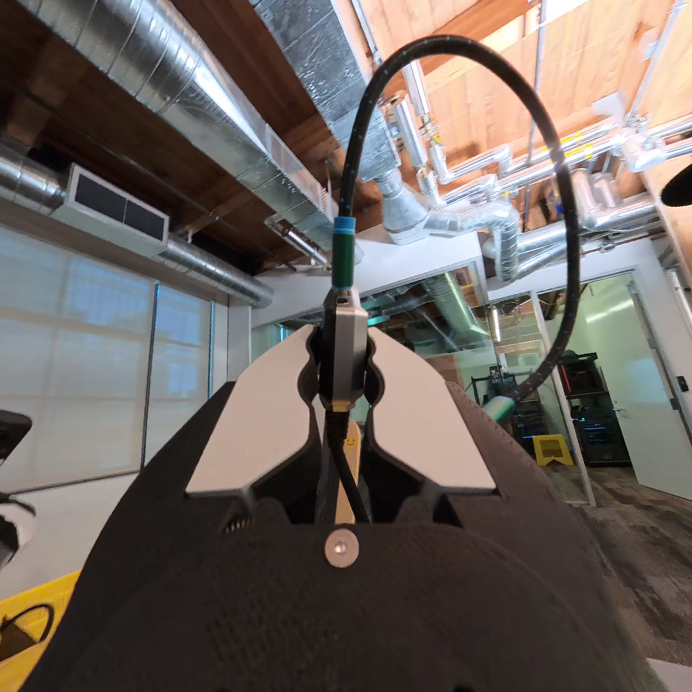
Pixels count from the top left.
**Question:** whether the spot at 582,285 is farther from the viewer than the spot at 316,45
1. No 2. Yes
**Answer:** 2.

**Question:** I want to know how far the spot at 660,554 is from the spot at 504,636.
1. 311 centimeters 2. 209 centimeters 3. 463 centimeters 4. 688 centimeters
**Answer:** 1.

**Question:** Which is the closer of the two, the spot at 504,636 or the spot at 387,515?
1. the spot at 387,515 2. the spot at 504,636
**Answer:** 2.

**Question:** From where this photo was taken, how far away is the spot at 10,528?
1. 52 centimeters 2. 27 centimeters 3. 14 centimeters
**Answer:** 2.

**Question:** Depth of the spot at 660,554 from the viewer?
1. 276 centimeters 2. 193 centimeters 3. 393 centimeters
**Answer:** 2.

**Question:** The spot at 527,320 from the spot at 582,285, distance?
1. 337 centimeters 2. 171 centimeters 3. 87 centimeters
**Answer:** 3.

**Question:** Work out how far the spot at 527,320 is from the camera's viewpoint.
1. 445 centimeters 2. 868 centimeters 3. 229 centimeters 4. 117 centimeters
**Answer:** 1.

